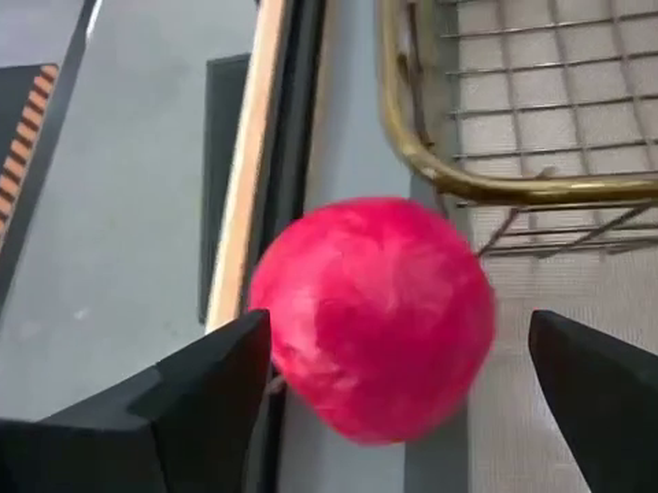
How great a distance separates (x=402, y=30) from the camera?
0.09 meters

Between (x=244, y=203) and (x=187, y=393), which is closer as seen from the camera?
(x=187, y=393)

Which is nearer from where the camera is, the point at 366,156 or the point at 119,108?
the point at 366,156

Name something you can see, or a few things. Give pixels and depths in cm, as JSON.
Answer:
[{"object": "apple", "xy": [372, 318], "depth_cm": 11.4}]

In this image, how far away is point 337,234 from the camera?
0.12 meters

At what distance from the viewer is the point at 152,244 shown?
123.2 centimetres

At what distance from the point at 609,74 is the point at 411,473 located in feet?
0.67

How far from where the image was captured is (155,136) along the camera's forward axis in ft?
4.45

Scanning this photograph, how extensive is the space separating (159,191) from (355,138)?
1.18 m

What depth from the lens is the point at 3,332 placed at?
1.25 metres

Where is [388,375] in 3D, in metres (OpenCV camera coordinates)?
(0.016, 0.034, 0.116)

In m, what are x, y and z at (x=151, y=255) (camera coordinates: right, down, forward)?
(-0.472, 0.024, 1.223)

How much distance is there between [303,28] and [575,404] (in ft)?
0.73

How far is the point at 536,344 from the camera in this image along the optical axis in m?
0.10

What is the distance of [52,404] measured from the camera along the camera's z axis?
1.14m

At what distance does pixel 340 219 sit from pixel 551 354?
0.212ft

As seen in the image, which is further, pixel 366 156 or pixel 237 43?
pixel 237 43

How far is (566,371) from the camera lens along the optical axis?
86 millimetres
